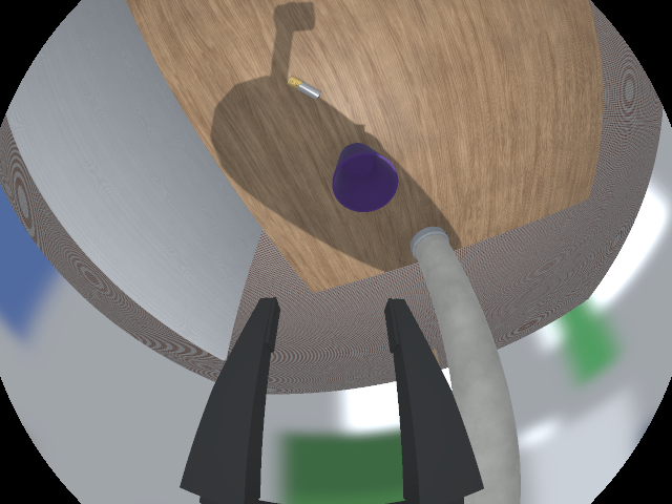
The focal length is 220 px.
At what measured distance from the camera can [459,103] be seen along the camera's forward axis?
0.884 ft

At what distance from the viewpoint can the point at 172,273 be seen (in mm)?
464

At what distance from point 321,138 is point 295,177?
0.08 metres

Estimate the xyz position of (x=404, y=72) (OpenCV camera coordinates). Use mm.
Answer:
(102, -266, 245)

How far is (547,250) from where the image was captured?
4.794ft

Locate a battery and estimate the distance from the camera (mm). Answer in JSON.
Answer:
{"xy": [303, 87], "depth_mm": 251}

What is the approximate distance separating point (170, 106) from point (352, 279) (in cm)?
86.3

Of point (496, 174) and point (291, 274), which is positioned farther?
point (291, 274)

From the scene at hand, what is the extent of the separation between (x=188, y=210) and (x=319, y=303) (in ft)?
4.44

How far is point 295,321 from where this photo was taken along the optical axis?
196.1 centimetres

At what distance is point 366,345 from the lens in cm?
240.4

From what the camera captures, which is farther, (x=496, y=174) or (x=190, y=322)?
(x=190, y=322)

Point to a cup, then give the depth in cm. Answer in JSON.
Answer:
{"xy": [363, 179], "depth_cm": 35.3}

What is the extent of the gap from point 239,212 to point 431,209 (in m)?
0.73

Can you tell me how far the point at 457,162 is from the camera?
1.128 feet

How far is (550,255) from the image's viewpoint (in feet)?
4.97

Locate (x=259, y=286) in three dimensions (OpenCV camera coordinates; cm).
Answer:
(-57.1, 25.6, 159.4)

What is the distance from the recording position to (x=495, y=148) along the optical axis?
317 mm

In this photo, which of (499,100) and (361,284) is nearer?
(499,100)
